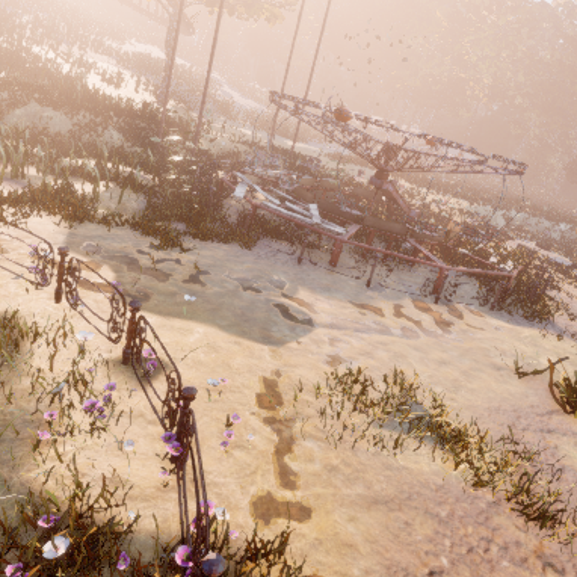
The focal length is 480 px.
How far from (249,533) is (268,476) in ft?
2.77

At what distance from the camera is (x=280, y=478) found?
5645 millimetres

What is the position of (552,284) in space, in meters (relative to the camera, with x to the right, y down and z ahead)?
(10.00, -0.14, 17.73)

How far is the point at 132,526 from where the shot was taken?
4446 mm

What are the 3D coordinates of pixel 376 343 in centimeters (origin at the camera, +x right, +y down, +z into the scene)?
(180, 110, 966)

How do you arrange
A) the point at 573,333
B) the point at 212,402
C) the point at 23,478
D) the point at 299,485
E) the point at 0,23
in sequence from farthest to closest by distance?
the point at 0,23, the point at 573,333, the point at 212,402, the point at 299,485, the point at 23,478

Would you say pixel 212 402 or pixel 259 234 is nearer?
pixel 212 402

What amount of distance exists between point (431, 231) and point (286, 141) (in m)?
29.0

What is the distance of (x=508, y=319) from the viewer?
1353cm

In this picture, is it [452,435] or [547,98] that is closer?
[452,435]

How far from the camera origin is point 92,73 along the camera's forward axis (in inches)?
1369

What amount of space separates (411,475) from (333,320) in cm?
443

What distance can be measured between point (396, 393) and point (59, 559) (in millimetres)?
5438

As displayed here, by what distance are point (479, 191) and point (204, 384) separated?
137 feet

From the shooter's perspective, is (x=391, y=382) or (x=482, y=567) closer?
(x=482, y=567)

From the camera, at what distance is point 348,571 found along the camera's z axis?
4.70 m

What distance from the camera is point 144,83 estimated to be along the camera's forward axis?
36.4 metres

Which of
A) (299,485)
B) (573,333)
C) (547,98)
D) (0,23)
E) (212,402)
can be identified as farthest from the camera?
(547,98)

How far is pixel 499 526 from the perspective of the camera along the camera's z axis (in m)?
5.71

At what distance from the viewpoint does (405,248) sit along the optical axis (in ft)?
59.9

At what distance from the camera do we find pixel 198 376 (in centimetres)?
714

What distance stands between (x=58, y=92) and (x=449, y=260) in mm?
21773

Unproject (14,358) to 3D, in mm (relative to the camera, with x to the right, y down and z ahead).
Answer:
(-3464, 885, 6398)
